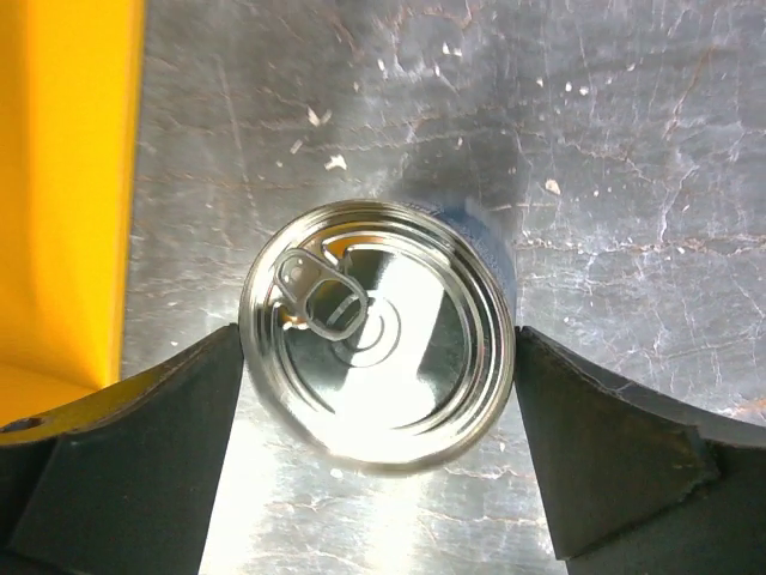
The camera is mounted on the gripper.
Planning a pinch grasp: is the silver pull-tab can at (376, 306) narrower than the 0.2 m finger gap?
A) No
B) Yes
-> B
